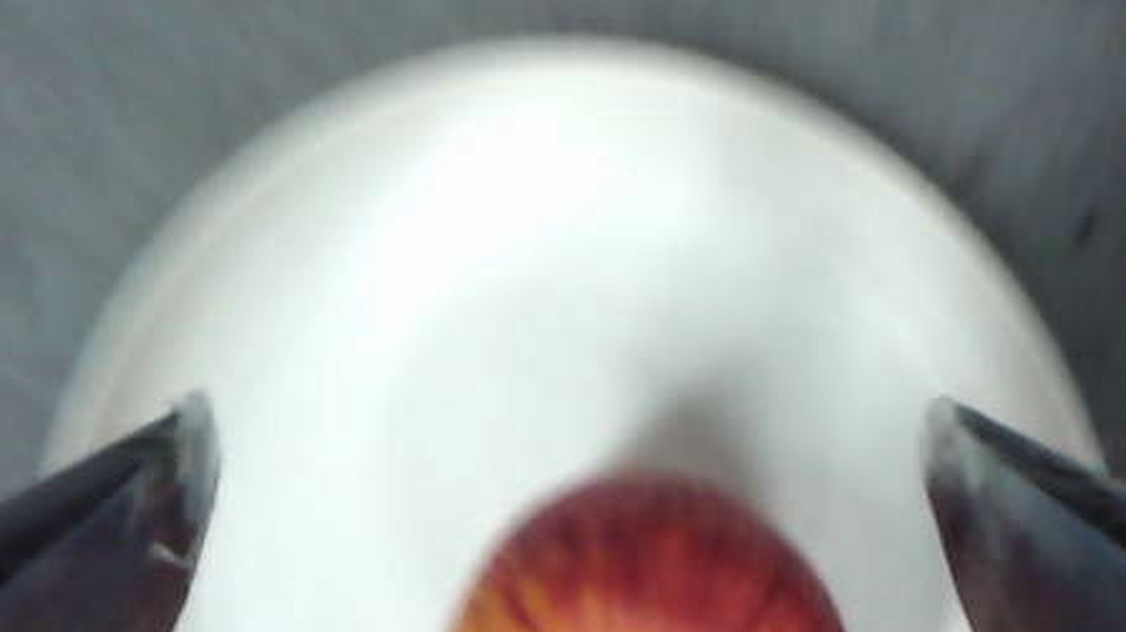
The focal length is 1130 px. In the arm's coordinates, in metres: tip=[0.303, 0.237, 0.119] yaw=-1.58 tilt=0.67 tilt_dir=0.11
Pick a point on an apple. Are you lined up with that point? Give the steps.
Apple: pixel (648, 620)
Spot straight below the gripper: (602, 465)
Gap right in the image: about 0.007 m
Gap up in the image: about -0.022 m
Image right, in the arm's axes = (cos(yaw), sin(yaw)) = (cos(-1.58), sin(-1.58)) = (-0.009, -1.000)
Image up, in the arm's axes = (-sin(yaw), cos(yaw)) = (1.000, -0.009)
Move = gap right * image right + gap up * image up = 0.007 * (-0.009, -1.000) + (-0.022) * (1.000, -0.009) = (-0.022, -0.007) m
Goal = tip + move = (0.303, 0.237) + (-0.022, -0.007) = (0.281, 0.230) m
Distance to move = sqrt((-0.022)^2 + (-0.007)^2) = 0.023 m
Lined up (within 0.02 m)? 0.023 >= 0.02, so no
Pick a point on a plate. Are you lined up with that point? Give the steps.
Plate: pixel (520, 268)
Spot straight below the gripper: (602, 465)
Gap right in the image: about -0.021 m
Gap up in the image: about 0.045 m
Image right, in the arm's axes = (cos(yaw), sin(yaw)) = (cos(-1.58), sin(-1.58)) = (-0.009, -1.000)
Image up, in the arm's axes = (-sin(yaw), cos(yaw)) = (1.000, -0.009)
Move = gap right * image right + gap up * image up = -0.021 * (-0.009, -1.000) + 0.045 * (1.000, -0.009) = (0.045, 0.021) m
Goal = tip + move = (0.303, 0.237) + (0.045, 0.021) = (0.348, 0.258) m
Distance to move = sqrt(0.045^2 + 0.021^2) = 0.050 m
Lined up (within 0.02 m)? 0.050 >= 0.02, so no
